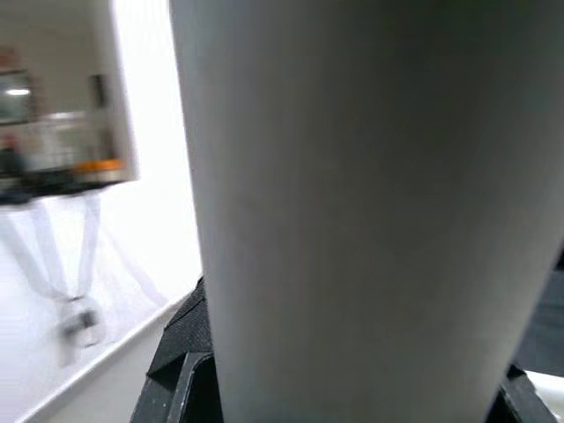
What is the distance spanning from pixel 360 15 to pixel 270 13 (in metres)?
0.01

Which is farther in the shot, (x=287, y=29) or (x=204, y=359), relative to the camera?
(x=204, y=359)

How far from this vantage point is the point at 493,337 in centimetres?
5.3

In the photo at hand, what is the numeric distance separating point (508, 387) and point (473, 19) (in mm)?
60

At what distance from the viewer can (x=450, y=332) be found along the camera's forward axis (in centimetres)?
5.0

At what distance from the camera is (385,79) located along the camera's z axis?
3.9 centimetres

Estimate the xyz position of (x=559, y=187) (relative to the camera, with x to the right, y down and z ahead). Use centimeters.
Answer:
(3.5, -0.3, 4.5)

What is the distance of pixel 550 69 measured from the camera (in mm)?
40

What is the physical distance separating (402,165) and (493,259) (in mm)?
18

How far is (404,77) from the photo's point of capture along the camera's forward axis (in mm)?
39

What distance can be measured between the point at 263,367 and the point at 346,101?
0.138ft

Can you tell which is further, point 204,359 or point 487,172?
point 204,359

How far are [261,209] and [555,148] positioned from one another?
0.121 feet

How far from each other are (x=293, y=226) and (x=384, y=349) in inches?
0.90

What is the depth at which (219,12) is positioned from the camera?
0.04m

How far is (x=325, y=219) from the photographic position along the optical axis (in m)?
0.04

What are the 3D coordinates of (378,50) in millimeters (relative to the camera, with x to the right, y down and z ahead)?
(11, -17, 39)

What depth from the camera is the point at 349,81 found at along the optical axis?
0.04 meters

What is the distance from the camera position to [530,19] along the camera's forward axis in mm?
38

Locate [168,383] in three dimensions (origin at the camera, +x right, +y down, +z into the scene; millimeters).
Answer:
(-20, 31, 63)

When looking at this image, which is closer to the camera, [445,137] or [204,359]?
[445,137]
